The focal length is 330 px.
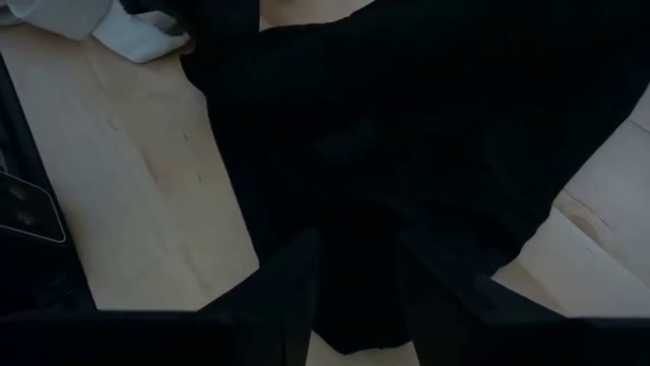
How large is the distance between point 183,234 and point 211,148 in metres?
0.06

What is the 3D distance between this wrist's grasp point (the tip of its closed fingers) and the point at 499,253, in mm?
109

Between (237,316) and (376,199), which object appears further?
(376,199)

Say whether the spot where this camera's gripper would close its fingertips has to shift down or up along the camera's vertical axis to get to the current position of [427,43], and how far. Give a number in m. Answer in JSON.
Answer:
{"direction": "up", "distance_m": 0.101}

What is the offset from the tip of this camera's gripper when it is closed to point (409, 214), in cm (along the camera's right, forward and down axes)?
(3.5, 7.2, -0.2)

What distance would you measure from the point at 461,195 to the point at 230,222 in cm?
13.6

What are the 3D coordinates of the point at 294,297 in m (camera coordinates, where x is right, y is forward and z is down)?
(-0.006, 0.064, 0.022)

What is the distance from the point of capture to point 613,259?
0.581 ft

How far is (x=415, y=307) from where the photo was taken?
0.09 meters

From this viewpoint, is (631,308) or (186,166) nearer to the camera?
(631,308)

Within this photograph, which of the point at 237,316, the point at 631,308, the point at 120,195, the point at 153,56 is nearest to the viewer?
the point at 237,316

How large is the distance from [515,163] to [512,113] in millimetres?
37

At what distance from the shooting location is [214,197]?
0.674ft

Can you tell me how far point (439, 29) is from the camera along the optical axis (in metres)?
0.19

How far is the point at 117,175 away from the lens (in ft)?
0.71

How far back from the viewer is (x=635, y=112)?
217mm

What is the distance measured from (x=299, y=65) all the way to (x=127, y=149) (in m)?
0.13

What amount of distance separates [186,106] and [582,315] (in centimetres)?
27.3

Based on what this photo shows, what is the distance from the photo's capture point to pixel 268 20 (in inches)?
11.00

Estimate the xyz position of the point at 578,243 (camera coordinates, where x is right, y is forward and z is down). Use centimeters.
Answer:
(14.1, 18.2, 3.3)

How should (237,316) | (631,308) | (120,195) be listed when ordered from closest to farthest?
(237,316) < (631,308) < (120,195)

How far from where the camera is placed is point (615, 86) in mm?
215

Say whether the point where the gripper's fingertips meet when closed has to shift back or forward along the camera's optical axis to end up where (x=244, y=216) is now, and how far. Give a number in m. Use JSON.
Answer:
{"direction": "forward", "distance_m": 0.089}

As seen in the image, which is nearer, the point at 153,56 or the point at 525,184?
the point at 525,184

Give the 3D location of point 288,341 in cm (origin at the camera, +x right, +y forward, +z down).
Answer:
(-0.7, 6.1, 2.9)

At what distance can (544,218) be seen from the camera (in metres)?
0.19

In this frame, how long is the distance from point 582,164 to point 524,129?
0.131 ft
